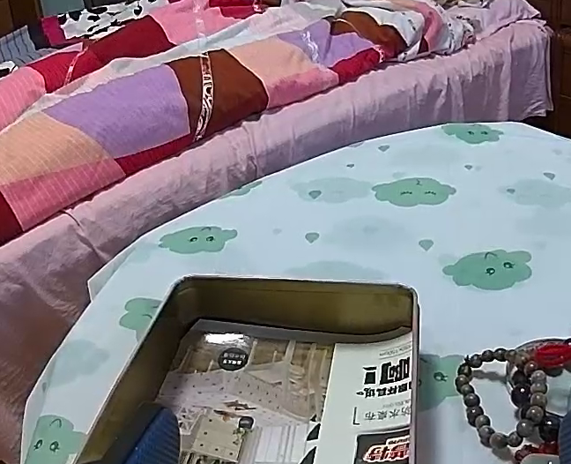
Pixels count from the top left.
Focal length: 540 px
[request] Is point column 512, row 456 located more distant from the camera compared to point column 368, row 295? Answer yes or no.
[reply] no
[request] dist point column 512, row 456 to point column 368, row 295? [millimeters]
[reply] 122 mm
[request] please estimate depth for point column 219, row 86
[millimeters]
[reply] 1040 mm
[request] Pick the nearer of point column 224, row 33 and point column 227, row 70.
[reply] point column 227, row 70
